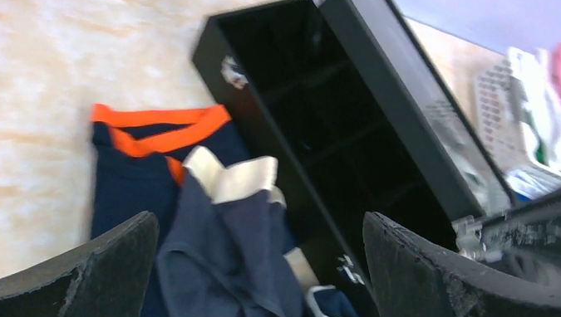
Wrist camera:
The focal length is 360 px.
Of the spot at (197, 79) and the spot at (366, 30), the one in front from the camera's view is the spot at (366, 30).
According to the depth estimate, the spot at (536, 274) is 24 centimeters from the camera.
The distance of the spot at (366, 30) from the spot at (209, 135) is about 19 centimeters.
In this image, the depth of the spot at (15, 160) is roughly 31 centimeters.
